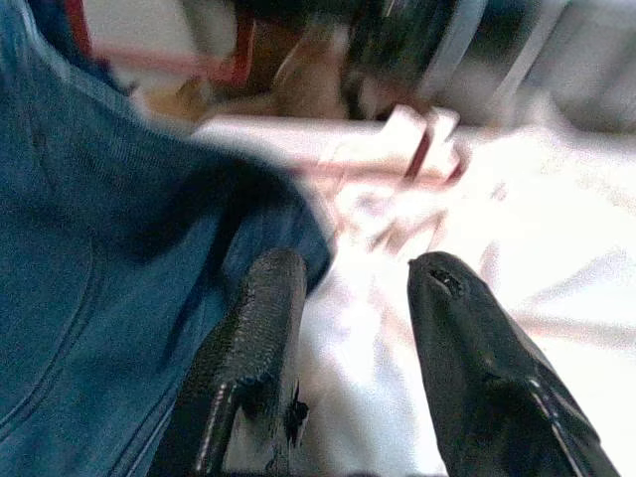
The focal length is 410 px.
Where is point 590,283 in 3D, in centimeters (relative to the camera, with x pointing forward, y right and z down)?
(20.2, 13.7, 2.3)

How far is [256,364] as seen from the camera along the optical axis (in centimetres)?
6.0

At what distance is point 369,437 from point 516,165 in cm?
28.3

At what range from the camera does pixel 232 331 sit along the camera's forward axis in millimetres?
64

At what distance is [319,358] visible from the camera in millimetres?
168

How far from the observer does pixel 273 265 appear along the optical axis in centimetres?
8.1

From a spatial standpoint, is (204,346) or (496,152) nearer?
(204,346)

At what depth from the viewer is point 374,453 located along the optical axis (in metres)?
0.142

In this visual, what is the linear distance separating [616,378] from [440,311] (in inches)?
5.72

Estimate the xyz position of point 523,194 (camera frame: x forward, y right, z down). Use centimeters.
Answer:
(29.7, 15.0, -3.2)

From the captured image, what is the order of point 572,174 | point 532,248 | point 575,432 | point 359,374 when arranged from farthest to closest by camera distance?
1. point 572,174
2. point 532,248
3. point 359,374
4. point 575,432

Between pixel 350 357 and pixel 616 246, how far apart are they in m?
0.170

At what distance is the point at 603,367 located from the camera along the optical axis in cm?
17.3

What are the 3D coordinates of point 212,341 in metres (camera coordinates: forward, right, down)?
(0.064, -0.017, 0.017)

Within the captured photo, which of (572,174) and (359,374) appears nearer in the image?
(359,374)

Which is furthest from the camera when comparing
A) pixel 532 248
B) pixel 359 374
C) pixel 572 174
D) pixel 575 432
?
pixel 572 174

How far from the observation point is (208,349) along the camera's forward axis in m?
0.063

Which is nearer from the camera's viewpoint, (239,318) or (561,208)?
(239,318)

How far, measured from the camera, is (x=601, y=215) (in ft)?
0.842

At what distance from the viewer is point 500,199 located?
28.9 centimetres

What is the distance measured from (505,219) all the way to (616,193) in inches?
3.93

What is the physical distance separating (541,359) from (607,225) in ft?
0.765

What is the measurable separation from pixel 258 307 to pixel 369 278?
13.1 cm
